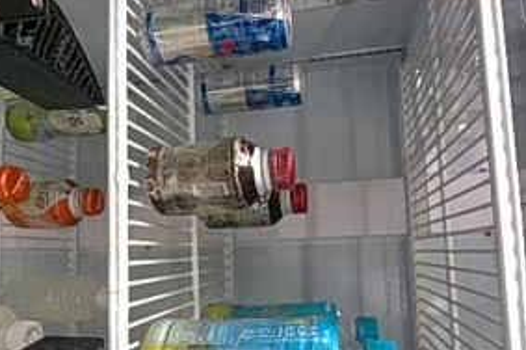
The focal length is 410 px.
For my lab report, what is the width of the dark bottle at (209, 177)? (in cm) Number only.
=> 5.7
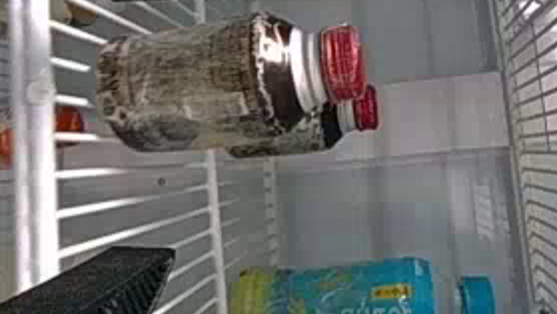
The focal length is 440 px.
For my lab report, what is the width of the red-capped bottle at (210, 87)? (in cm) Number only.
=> 6.0
